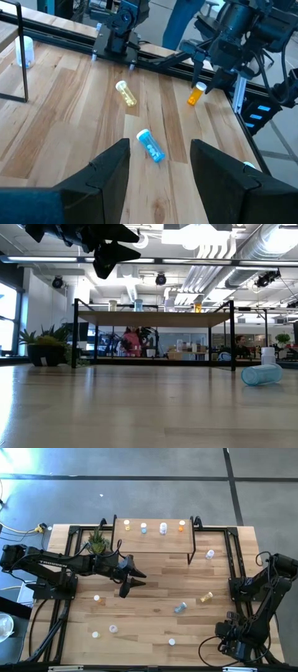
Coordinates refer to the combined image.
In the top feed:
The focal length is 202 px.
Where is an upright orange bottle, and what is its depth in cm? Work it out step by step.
Position in the image: (195, 94)
Edge pixels: (189, 103), (203, 83)
Size in the image = √((203 - 189)² + (103 - 83)²) = 24 px
Actual size ≈ 6.5 cm
Distance from the camera = focal length · actual size / size in the image = 202 · 6.5 / 24 = 54.7 cm
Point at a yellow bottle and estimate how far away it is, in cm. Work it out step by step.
Position in the image: (126, 93)
Edge pixels: (119, 81), (133, 106)
Size in the image = √((133 - 119)² + (106 - 81)²) = 29 px
Actual size ≈ 6.8 cm
Distance from the camera = focal length · actual size / size in the image = 202 · 6.8 / 29 = 47.4 cm
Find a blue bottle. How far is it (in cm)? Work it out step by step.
Position in the image: (150, 145)
Edge pixels: (140, 131), (162, 160)
Size in the image = √((162 - 140)² + (160 - 131)²) = 36 px
Actual size ≈ 6.8 cm
Distance from the camera = focal length · actual size / size in the image = 202 · 6.8 / 36 = 38.2 cm
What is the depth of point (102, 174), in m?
0.066
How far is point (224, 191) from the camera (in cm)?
7.1
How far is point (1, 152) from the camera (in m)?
0.301
